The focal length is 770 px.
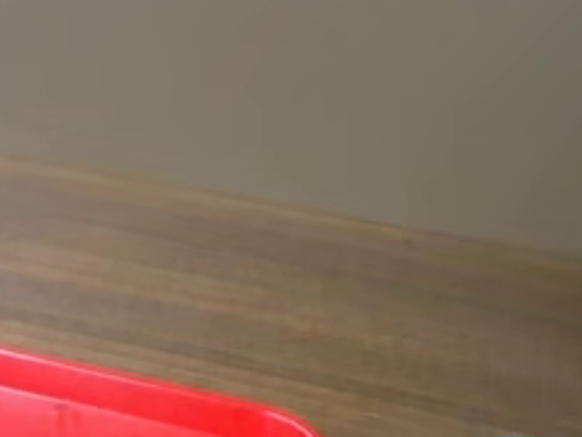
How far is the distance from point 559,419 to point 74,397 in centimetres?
25.8

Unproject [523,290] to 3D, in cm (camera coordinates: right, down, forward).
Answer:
(16.8, 5.2, 55.0)

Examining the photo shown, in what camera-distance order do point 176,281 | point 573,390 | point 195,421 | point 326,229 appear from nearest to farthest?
point 195,421 → point 573,390 → point 176,281 → point 326,229

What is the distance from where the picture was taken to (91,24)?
61.5cm

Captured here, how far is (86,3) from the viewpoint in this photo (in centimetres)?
60.9

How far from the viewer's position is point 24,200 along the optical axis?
1.964ft

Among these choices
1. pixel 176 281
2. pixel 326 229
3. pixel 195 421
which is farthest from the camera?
pixel 326 229

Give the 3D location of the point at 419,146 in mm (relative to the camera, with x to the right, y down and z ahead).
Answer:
(101, -56, 601)

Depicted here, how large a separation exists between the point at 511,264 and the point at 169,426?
0.316 metres

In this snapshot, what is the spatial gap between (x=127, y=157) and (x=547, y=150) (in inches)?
13.43

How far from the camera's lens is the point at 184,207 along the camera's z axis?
0.619m

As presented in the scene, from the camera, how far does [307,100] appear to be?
1.985 feet

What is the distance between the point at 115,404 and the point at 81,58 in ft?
1.115

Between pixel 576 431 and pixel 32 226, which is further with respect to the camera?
pixel 32 226

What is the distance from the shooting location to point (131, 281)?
50.6cm

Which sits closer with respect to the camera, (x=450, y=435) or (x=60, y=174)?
(x=450, y=435)

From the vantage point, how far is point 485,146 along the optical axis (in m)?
0.591

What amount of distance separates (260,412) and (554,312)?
250 mm

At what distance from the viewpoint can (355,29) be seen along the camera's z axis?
1.891 ft

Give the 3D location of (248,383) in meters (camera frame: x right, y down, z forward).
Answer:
(-0.023, 0.090, 0.420)

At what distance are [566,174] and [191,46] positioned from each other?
0.307 metres

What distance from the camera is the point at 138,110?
0.635 metres

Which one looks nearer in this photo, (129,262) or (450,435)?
(450,435)
